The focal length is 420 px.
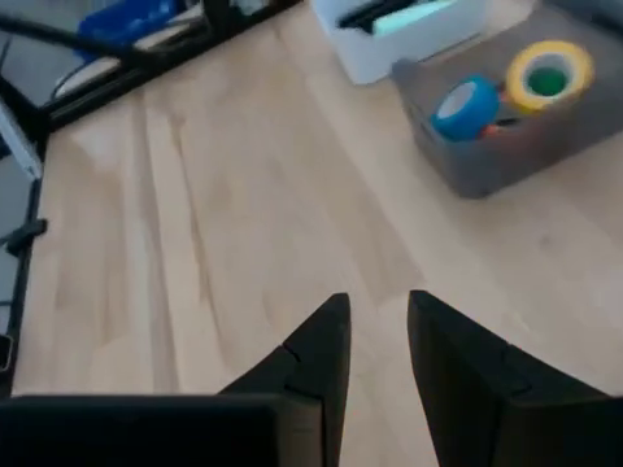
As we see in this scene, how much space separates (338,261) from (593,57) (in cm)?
31.4

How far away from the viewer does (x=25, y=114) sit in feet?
2.287

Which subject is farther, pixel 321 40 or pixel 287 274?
pixel 321 40

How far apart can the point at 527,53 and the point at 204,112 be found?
1.404 ft

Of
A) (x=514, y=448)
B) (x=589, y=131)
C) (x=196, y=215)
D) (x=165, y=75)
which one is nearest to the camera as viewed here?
(x=514, y=448)

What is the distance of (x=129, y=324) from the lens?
0.439 meters

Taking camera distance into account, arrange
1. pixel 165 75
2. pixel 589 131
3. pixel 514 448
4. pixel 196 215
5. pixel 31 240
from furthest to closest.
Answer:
1. pixel 165 75
2. pixel 31 240
3. pixel 196 215
4. pixel 589 131
5. pixel 514 448

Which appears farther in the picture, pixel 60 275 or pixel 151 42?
pixel 151 42

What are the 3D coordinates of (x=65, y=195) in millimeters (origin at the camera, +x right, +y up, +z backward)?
(-351, 55, -616)

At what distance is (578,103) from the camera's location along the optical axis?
312mm

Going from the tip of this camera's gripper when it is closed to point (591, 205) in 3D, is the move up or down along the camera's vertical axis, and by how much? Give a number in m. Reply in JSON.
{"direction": "up", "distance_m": 0.042}

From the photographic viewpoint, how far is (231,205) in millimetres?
483

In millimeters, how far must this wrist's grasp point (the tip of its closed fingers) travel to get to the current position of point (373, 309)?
251

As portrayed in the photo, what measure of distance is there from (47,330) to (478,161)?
0.480 metres

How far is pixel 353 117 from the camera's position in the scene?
0.495m

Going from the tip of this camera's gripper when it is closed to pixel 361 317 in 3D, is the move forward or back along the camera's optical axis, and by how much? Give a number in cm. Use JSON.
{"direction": "forward", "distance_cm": 24.4}

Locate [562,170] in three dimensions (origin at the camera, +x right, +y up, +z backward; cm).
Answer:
(22.5, 5.6, -36.0)

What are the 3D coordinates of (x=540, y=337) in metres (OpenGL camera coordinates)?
(0.166, -0.076, -0.293)

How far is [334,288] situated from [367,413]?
0.111 m

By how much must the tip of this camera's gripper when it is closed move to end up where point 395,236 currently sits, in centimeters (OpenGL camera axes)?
(6.1, 1.6, -27.6)

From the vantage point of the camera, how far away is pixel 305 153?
48.8cm

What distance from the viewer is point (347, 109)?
50.6 cm

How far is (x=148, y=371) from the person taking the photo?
399mm

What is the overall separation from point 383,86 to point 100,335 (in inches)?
16.70

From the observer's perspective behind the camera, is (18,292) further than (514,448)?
Yes

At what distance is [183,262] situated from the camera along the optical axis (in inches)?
18.14

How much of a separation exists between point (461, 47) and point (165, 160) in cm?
40.7
